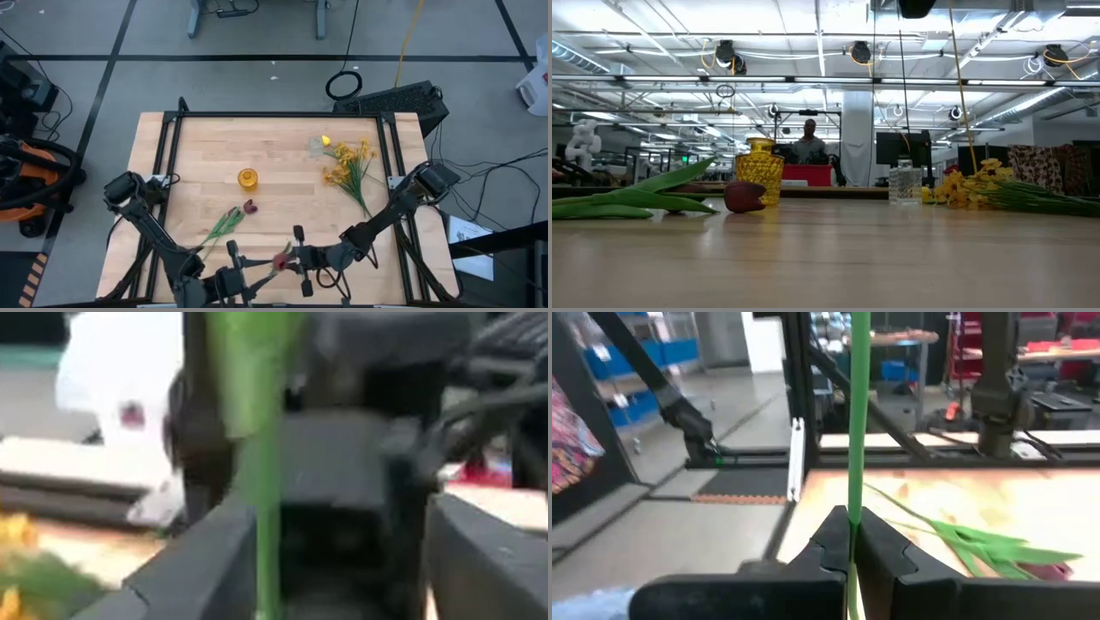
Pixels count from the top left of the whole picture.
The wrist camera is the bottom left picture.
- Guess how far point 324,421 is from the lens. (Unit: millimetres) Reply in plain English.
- From where the picture was taken, point 324,421 is about 204 mm away.
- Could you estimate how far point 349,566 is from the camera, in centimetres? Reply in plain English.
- In camera coordinates, point 349,566 has a depth of 21.6 cm.
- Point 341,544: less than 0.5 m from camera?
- yes
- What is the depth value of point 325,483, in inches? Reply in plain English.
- From the lens, point 325,483 is about 7.7 in away.
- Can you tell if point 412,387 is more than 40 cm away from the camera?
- no
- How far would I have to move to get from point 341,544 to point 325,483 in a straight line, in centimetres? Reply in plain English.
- Measured point to point, point 341,544 and point 325,483 are 2.3 cm apart.
